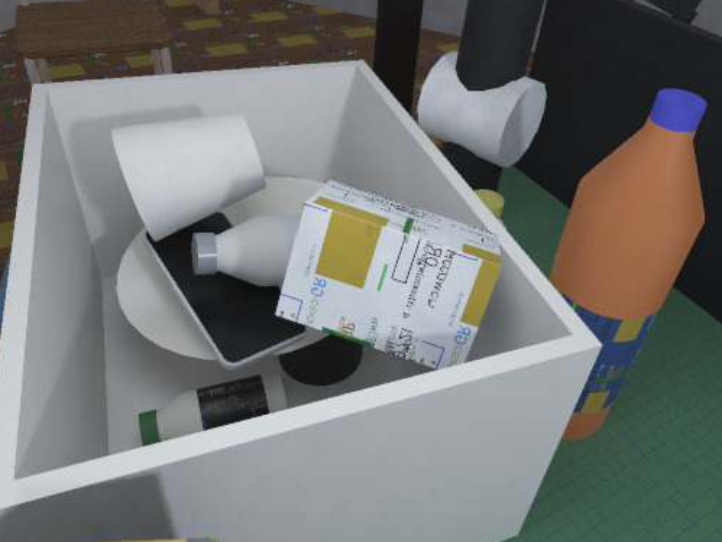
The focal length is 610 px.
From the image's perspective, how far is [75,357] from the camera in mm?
444

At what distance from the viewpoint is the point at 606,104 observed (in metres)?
0.718

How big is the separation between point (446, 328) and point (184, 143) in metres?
0.230

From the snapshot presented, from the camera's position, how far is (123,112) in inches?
21.96

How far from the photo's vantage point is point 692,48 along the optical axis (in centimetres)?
60.3

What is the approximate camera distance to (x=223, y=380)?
22.59 inches

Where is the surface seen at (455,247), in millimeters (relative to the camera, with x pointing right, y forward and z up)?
(54, 351, 13)

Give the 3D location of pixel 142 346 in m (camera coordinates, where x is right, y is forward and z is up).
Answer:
(-0.209, 0.600, -0.072)

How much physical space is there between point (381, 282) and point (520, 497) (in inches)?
7.73

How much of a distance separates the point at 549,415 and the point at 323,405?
150 millimetres

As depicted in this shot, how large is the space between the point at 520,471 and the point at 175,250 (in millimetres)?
304

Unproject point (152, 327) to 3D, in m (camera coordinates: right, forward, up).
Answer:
(-0.162, 0.484, -0.044)

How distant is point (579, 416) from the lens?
0.526 metres

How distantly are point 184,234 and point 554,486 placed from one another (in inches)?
14.65

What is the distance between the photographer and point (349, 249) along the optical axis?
358 millimetres

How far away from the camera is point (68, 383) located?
404mm

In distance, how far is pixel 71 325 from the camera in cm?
44.8
